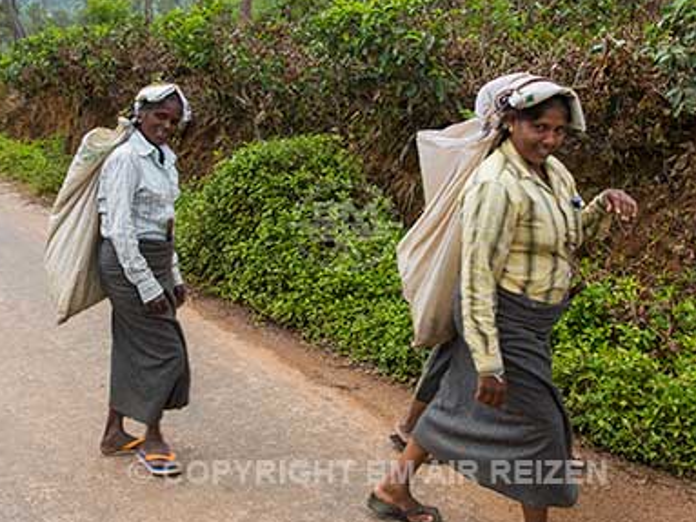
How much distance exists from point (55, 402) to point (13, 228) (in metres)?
4.94

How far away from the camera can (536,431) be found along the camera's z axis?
9.23ft

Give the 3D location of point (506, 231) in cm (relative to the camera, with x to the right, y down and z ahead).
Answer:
(51, -9, 271)

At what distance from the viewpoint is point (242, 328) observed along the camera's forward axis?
570cm

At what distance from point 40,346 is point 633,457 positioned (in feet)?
11.4

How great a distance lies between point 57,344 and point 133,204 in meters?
2.13

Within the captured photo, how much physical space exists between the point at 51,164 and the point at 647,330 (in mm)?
9349

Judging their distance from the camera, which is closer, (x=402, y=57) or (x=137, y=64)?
(x=402, y=57)

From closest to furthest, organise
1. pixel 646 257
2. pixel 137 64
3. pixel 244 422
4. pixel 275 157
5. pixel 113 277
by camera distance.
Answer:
1. pixel 113 277
2. pixel 244 422
3. pixel 646 257
4. pixel 275 157
5. pixel 137 64

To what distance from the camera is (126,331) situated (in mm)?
3657

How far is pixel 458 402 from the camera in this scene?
2955mm

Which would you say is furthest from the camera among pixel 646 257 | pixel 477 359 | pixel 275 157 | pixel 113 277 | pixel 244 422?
pixel 275 157

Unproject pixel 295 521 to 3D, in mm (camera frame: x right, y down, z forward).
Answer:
(-202, 993, 3272)

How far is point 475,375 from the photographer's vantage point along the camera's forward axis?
288 cm

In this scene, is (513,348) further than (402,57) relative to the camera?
No

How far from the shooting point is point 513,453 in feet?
9.25

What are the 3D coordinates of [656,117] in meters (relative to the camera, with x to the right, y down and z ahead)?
(2.03, -0.94, 5.51)

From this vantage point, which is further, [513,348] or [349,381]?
[349,381]

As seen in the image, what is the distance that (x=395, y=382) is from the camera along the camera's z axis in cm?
466

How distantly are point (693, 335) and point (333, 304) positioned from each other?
6.94ft

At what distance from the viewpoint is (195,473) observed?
3649 mm

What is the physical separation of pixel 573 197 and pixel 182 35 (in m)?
7.32

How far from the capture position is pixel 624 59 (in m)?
5.50
